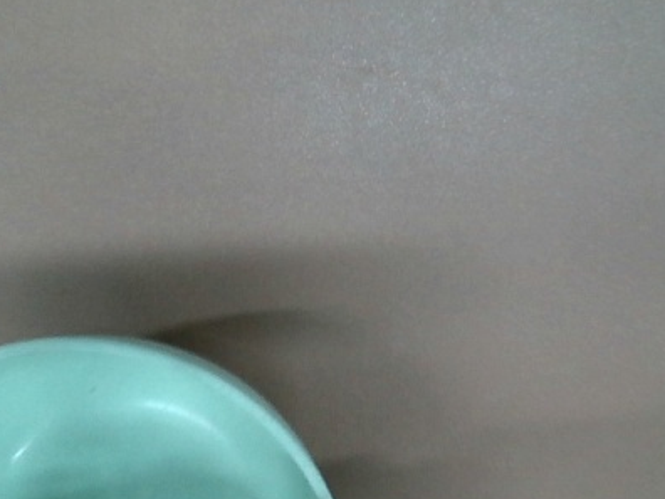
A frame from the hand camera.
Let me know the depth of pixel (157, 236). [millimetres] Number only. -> 199
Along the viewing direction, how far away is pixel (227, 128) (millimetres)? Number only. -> 197
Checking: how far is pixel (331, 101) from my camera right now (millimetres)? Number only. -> 196
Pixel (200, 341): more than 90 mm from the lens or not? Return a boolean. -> true
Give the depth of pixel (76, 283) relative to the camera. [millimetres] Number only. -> 200
